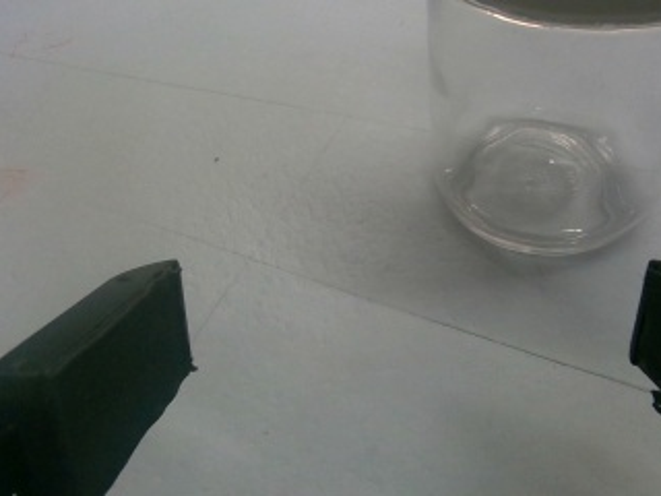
Which is further off, the surface at <195, 439> or the surface at <523, 476>?
The surface at <195, 439>, it's more distant.
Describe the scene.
A clear glass container stands on a pale surface marked with thin lines and a few faint reddish marks. Dark gripper fingers show at the left and right edges of the view.
What's the depth of the tabletop located at <240, 342> in this frame?
Approximately 166 mm.
Could you tell me how far apart the surface at <381, 112> and the surface at <645, 337> really are?
approx 170 mm
Distance between the tabletop located at <240, 342> and the surface at <141, 218> please
~87 mm
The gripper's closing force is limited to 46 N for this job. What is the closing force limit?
The closing force limit is 46 N.
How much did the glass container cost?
Can't tell from the photo.
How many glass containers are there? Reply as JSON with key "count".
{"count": 1}
